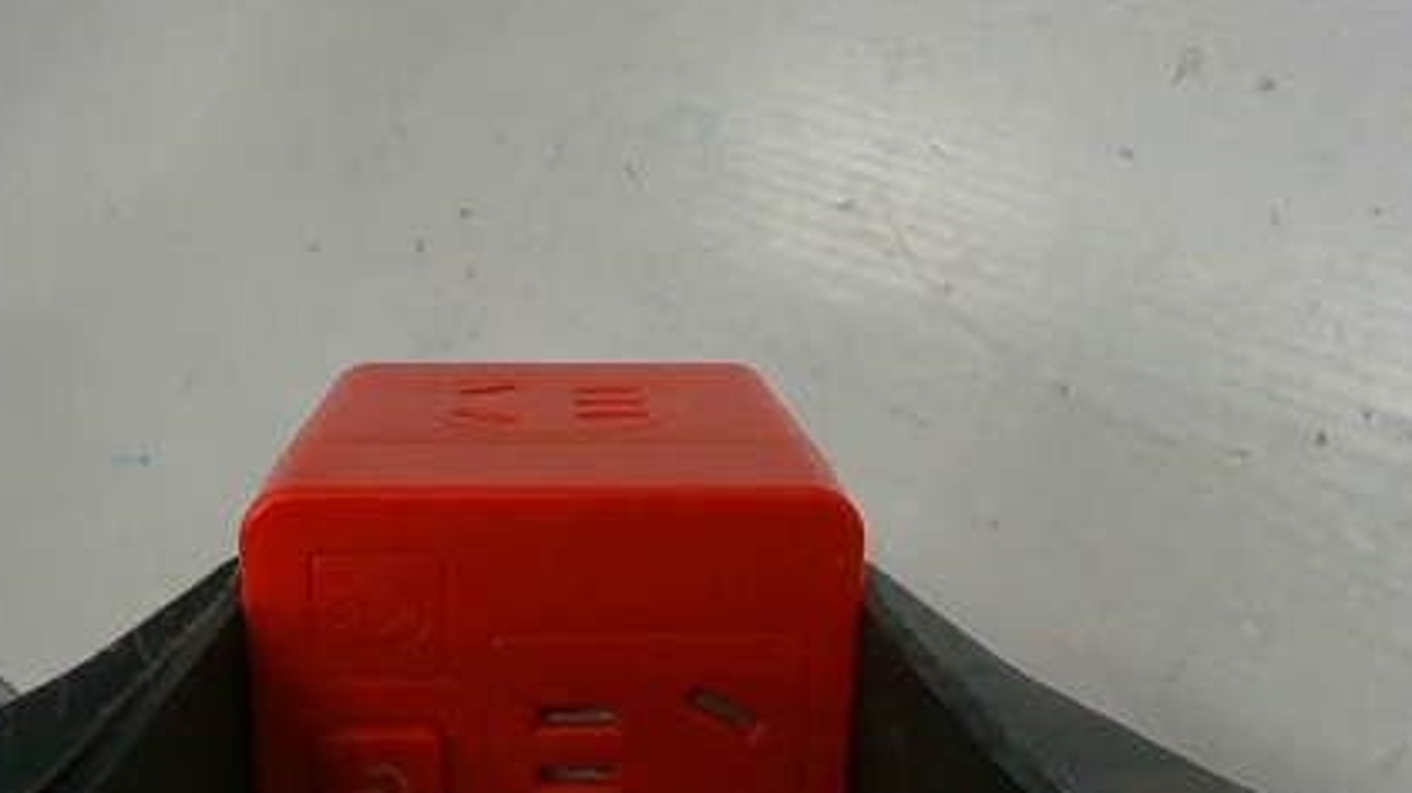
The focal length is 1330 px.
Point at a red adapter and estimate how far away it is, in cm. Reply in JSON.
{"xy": [553, 599], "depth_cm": 12.3}
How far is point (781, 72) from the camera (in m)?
0.300
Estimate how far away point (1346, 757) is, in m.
0.229
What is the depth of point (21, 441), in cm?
41.7
